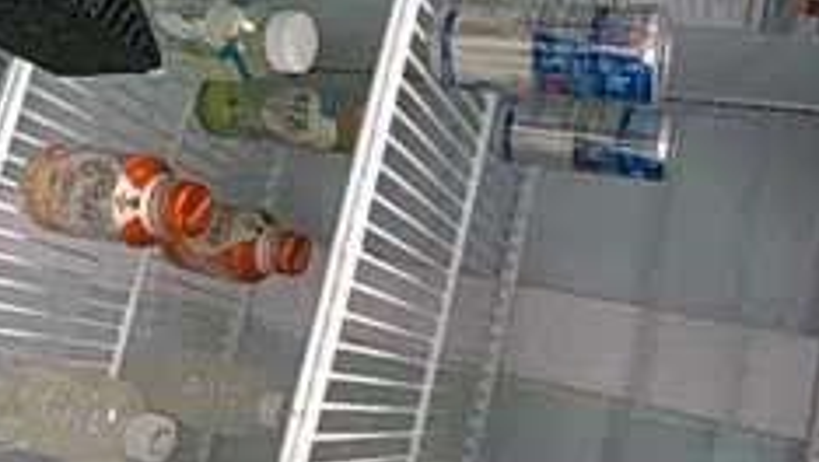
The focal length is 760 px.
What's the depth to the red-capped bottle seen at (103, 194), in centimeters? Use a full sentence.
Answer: The camera sees the red-capped bottle seen at (103, 194) at a depth of 50.6 cm.
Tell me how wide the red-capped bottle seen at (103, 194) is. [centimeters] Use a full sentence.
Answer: The span of the red-capped bottle seen at (103, 194) from edge to edge is 5.7 cm.
